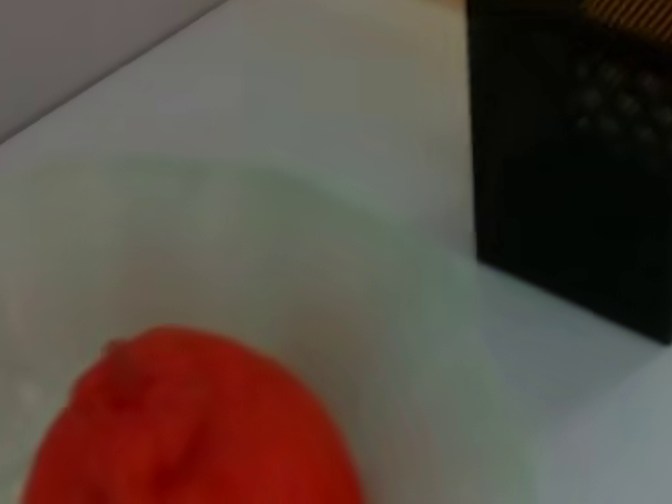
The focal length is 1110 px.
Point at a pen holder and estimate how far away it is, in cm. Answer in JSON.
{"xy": [632, 114], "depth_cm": 29.9}
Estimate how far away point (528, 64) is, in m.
0.31
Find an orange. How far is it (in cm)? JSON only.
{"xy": [183, 444], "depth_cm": 24.5}
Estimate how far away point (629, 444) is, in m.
0.31
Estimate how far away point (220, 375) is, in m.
0.27
